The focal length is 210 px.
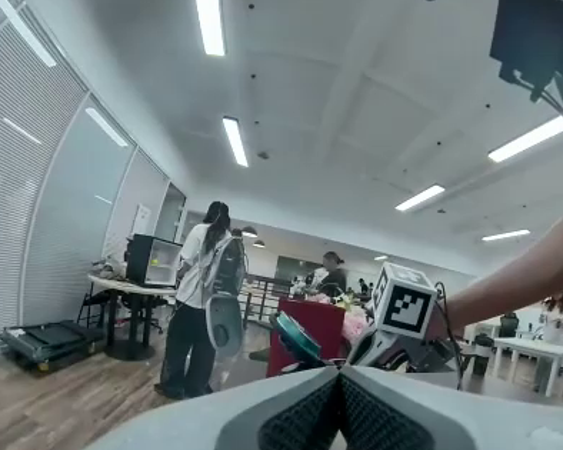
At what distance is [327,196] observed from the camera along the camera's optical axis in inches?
200.56

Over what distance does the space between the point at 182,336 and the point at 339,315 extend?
1414 millimetres

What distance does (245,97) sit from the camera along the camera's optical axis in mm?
3400

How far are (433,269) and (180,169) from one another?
6.53 metres

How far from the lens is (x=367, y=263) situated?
5294 millimetres

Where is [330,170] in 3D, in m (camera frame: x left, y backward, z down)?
(-1.129, -5.086, -1.320)

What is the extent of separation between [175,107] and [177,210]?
209.6cm

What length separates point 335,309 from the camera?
0.54 meters

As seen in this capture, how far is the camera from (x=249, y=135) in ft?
14.33

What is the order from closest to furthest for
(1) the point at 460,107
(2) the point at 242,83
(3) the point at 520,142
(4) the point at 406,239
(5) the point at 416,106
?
(3) the point at 520,142, (1) the point at 460,107, (5) the point at 416,106, (2) the point at 242,83, (4) the point at 406,239

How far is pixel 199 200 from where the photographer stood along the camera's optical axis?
4973 millimetres

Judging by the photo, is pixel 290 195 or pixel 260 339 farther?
pixel 290 195

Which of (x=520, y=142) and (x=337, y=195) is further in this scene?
(x=337, y=195)

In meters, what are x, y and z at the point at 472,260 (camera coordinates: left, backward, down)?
(-5.630, -4.780, 0.903)

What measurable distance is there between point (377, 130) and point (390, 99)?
27.41 inches

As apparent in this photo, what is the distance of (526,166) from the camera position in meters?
2.11

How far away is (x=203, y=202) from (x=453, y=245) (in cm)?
666.8

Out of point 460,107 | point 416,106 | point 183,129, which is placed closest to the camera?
point 460,107

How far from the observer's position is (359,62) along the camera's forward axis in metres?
2.37

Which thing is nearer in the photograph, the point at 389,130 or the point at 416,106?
the point at 416,106

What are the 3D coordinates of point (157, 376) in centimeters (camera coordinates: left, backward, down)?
(119.7, -163.2, 127.8)

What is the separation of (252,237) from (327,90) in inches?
144.48

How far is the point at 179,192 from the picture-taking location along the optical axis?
14.625 feet
